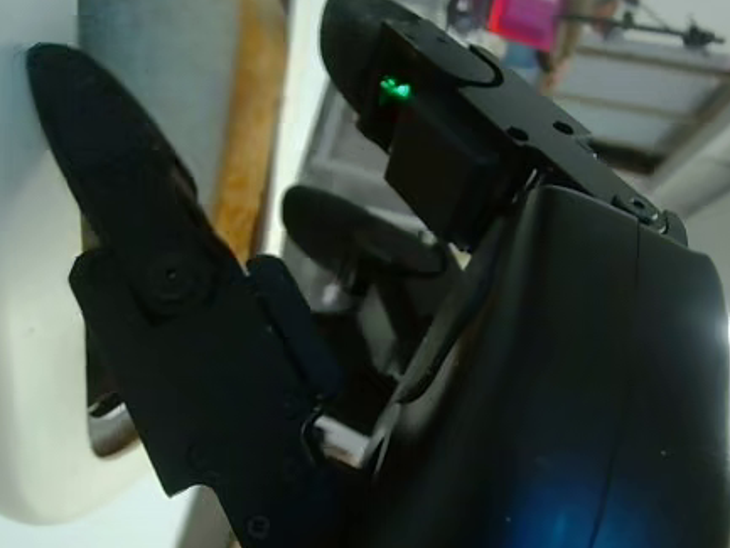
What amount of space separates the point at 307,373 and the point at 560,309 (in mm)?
37

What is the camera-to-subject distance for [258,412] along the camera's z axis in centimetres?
7.2

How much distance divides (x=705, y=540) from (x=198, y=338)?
69 mm

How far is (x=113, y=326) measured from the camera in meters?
0.076

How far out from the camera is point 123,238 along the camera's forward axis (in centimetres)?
7.8

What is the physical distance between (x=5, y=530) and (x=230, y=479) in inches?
14.30

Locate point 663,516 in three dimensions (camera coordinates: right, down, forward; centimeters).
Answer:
(3.3, 2.6, 5.3)

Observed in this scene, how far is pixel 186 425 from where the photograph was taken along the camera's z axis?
0.073 metres

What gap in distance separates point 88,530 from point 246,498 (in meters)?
0.443

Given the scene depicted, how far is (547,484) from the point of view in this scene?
0.052m

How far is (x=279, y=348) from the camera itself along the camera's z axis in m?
0.075

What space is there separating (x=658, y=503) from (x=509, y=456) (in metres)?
0.017

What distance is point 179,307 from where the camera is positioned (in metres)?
0.076

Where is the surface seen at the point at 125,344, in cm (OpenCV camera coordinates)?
(-3.5, 1.1, 7.6)

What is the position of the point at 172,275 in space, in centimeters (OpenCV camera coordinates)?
(-2.9, 0.0, 7.7)

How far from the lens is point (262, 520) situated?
68mm

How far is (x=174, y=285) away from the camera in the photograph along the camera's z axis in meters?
0.076
